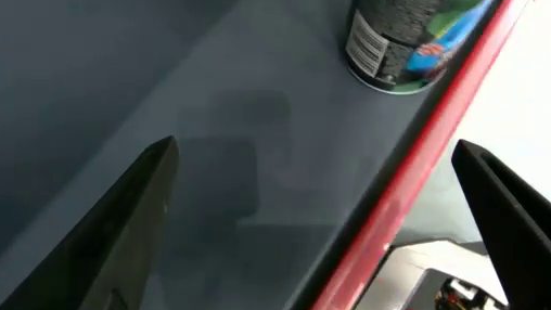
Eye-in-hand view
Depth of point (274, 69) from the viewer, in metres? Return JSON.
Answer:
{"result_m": 0.223}
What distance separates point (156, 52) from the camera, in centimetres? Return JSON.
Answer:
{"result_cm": 23.2}
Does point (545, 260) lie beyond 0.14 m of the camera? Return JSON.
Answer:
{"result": false}
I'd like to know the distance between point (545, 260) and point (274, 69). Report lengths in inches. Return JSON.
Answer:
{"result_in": 6.9}
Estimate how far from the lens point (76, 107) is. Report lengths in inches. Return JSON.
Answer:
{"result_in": 8.7}
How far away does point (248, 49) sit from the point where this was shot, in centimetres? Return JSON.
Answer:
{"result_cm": 22.9}
